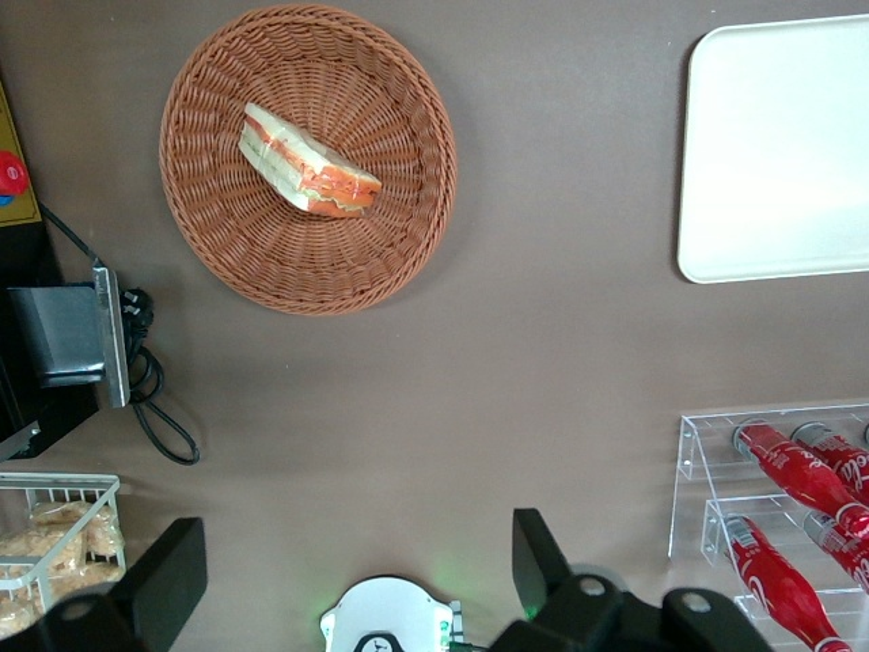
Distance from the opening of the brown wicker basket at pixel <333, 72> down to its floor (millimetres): 41 millimeters
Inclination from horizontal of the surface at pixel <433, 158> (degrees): 54°
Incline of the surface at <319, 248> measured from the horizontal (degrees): 5°
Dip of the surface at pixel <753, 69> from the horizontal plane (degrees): 0°
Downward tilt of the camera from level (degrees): 73°
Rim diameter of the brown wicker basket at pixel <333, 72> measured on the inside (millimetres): 278 millimeters
